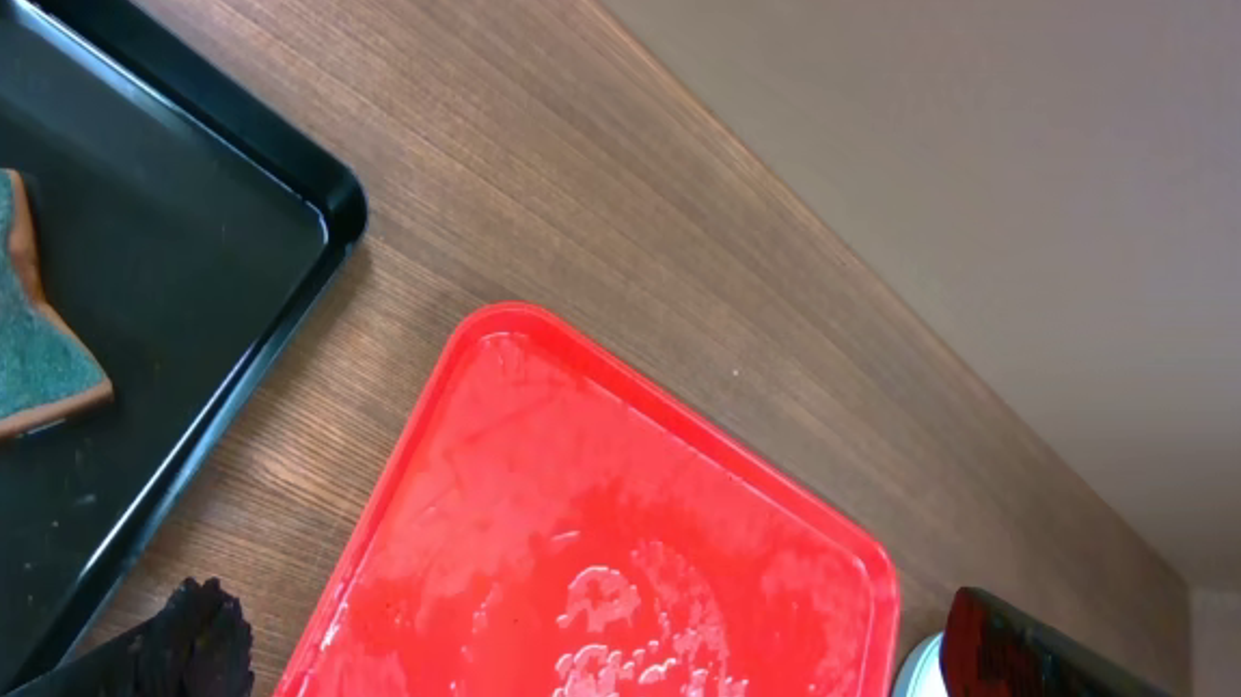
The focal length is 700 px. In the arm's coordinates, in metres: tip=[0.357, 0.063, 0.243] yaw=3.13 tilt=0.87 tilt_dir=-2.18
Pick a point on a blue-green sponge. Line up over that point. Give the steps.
Blue-green sponge: at (5, 376)
Going straight down, the gripper lands at: (260, 564)
Error right in the image ≈ -0.095 m
Error up in the image ≈ 0.064 m
Image right, in the arm's axes = (cos(yaw), sin(yaw)) = (cos(3.13), sin(3.13)) = (-1.000, 0.012)
Image up, in the arm's axes = (-sin(yaw), cos(yaw)) = (-0.012, -1.000)
Move = error right × image right + error up × image up = -0.095 × (-1.000, 0.012) + 0.064 × (-0.012, -1.000) = (0.094, -0.065) m
Goal = tip + move = (0.357, 0.063) + (0.094, -0.065) = (0.451, -0.002) m
Distance to move = √(0.094² + (-0.065)²) = 0.114 m
Already lined up (within 0.02 m)? 0.114 ≥ 0.02, so no
